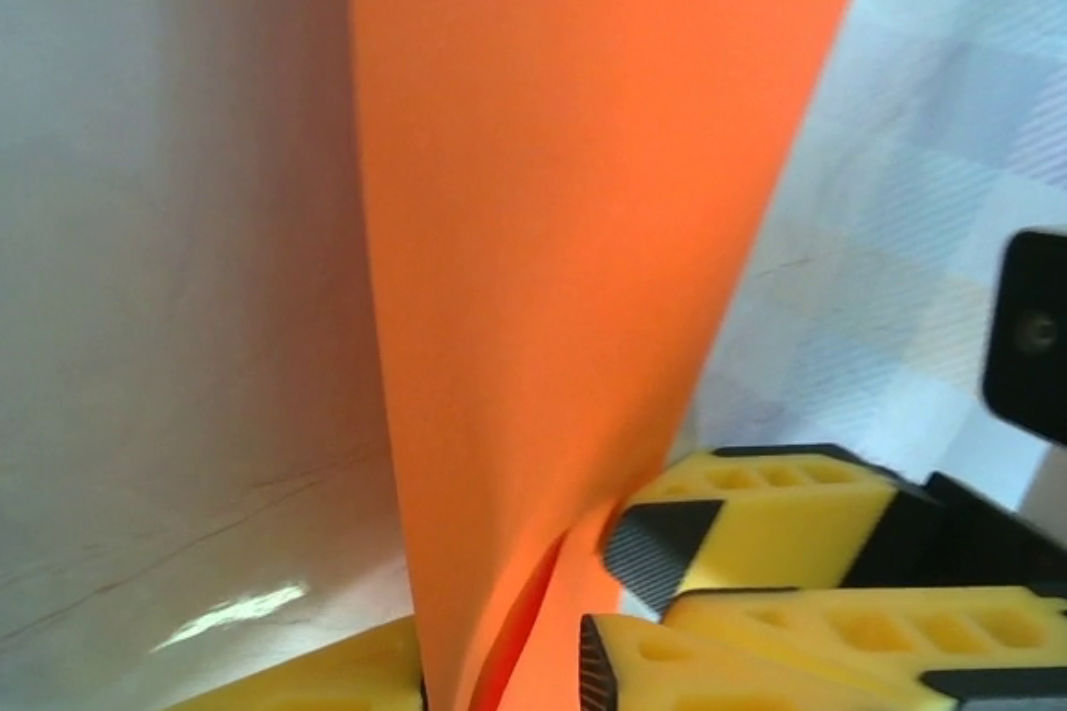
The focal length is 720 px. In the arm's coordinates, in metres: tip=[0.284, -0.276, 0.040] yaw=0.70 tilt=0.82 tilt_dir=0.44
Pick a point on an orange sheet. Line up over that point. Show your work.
Orange sheet: pixel (583, 100)
Where the gripper would land: (460, 599)
Error right in the picture: about 0.031 m
Error up in the picture: about 0.058 m
Picture right, in the arm's axes = (cos(yaw), sin(yaw)) = (cos(0.70), sin(0.70)) = (0.765, 0.644)
Picture up, in the arm's axes = (-sin(yaw), cos(yaw)) = (-0.644, 0.765)
Move = error right * picture right + error up * picture up = 0.031 * (0.765, 0.644) + 0.058 * (-0.644, 0.765) = (-0.014, 0.064) m
Target = tip + move = (0.284, -0.276) + (-0.014, 0.064) = (0.270, -0.212) m
Distance to move = sqrt((-0.014)^2 + 0.064^2) = 0.066 m
Lined up before moving (within 0.02 m)? 0.066 >= 0.02, so no
